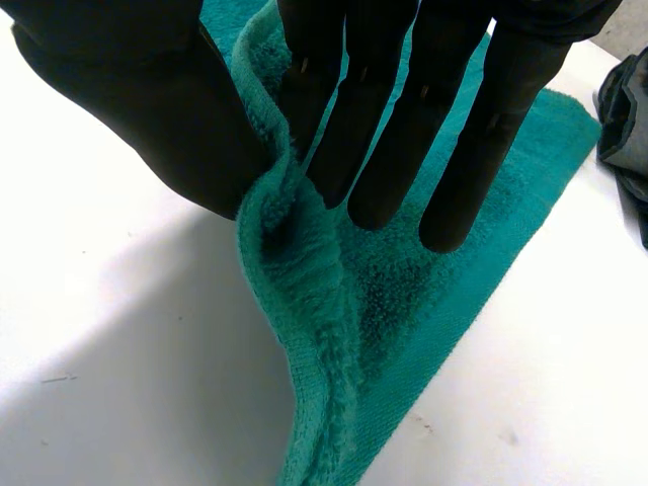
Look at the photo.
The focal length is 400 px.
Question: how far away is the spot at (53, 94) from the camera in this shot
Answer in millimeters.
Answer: 156 mm

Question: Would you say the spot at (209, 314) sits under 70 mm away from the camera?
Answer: no

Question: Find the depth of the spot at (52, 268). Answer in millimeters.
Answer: 119 mm

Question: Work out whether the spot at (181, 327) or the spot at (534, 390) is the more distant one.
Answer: the spot at (534, 390)

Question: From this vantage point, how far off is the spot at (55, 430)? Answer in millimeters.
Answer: 97 mm

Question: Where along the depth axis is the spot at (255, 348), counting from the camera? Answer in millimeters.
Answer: 126 mm

